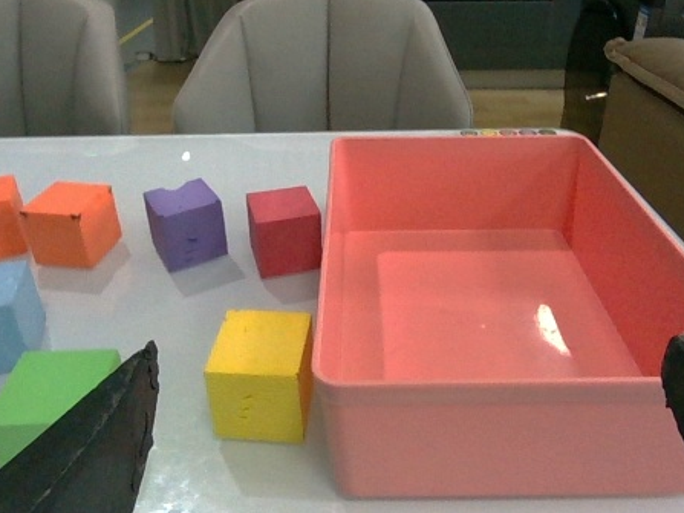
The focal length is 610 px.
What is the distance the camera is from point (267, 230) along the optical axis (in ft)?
1.779

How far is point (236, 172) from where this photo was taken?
77.0cm

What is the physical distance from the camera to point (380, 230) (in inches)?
24.94

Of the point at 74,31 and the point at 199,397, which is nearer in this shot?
the point at 199,397

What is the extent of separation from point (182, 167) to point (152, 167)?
4.1 centimetres

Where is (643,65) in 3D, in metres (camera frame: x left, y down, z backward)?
(-0.762, -0.484, -1.512)

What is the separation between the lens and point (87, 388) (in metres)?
0.368

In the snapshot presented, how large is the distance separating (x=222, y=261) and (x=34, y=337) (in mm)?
182

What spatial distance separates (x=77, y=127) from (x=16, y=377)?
747mm

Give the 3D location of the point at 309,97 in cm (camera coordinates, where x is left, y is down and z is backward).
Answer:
(5.7, -28.0, -105.7)

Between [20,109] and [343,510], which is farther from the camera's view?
[20,109]

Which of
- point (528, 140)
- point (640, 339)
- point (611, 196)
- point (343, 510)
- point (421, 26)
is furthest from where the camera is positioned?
point (421, 26)

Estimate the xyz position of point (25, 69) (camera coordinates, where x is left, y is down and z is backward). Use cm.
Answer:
(55.7, -32.8, -104.1)

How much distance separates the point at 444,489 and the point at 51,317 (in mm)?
363

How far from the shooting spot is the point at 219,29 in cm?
99.7

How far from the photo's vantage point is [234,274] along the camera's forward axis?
0.581 metres

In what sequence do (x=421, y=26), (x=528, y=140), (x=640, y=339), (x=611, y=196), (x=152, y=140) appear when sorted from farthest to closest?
1. (x=421, y=26)
2. (x=152, y=140)
3. (x=528, y=140)
4. (x=611, y=196)
5. (x=640, y=339)

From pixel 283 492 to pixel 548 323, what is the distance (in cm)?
25.9

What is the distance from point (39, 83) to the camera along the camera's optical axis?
103.8 cm

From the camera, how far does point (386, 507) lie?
376 mm

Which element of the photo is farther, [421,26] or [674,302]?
[421,26]

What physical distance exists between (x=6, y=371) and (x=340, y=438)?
0.288 meters

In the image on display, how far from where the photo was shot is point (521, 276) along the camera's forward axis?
1.856 feet
